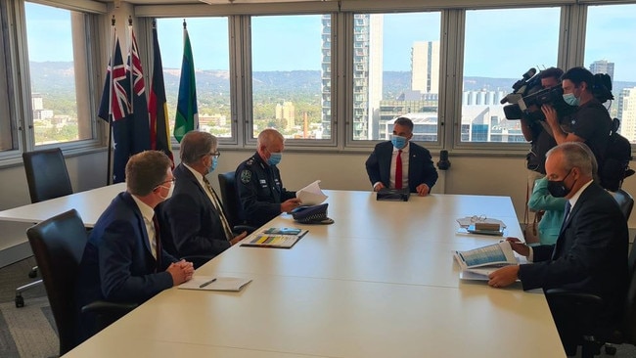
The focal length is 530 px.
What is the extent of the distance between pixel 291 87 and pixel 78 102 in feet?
7.88

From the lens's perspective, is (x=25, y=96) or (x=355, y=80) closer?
(x=25, y=96)

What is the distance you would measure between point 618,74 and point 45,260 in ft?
17.9

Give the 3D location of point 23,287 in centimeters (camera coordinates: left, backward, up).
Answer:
(216, -392, -79)

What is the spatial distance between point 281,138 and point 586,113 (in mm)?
2057

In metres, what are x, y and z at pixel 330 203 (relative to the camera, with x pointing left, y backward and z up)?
(-0.09, -3.87, -0.18)

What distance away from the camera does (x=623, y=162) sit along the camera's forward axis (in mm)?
3451

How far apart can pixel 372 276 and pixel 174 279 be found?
32.0 inches

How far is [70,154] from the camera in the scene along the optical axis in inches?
223

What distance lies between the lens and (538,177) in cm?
446

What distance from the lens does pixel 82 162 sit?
5.86 metres

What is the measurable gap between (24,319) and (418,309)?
2.97 meters

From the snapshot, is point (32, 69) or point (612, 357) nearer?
point (612, 357)

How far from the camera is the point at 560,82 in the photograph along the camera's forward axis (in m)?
4.02

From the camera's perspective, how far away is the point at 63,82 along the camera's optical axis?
5727 millimetres

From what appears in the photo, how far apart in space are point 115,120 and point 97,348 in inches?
170

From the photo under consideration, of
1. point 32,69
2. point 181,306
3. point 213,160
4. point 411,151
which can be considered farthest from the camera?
point 32,69

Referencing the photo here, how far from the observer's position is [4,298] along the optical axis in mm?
4008

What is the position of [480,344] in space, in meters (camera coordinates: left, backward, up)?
(-0.50, -1.62, -0.50)

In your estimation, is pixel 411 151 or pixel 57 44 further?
pixel 57 44

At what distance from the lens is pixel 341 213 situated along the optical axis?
3.53 meters

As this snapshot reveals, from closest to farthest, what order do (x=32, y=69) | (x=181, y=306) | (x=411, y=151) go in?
1. (x=181, y=306)
2. (x=411, y=151)
3. (x=32, y=69)

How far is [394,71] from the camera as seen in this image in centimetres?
589
